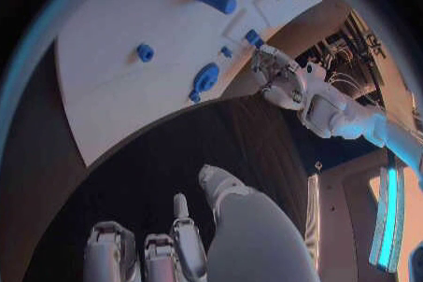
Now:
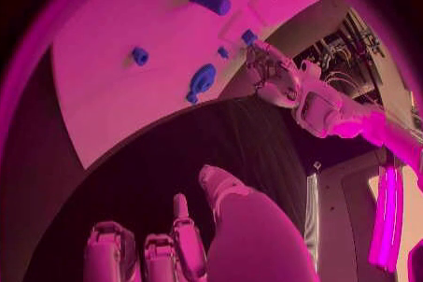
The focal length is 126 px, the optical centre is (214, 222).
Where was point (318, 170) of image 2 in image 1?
[319, 170]
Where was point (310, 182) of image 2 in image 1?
[311, 182]
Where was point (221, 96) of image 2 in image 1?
[224, 96]
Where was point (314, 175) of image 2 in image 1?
[315, 175]
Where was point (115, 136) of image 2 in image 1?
[117, 134]
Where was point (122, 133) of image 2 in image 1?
[125, 131]
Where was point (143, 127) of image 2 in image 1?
[145, 125]
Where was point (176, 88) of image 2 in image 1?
[179, 86]
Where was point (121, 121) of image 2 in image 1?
[124, 119]
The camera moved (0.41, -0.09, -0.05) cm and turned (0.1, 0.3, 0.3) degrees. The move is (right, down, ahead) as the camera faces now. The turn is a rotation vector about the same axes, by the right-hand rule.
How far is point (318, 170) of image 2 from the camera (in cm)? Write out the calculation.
Same point in image 1: (319, 170)
Lens distortion: too large to triangulate
Depth by eye ≈ 213.7 cm
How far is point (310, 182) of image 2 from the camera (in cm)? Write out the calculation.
Same point in image 1: (311, 182)
Lens distortion: too large to triangulate
Depth by eye ≈ 212.2 cm
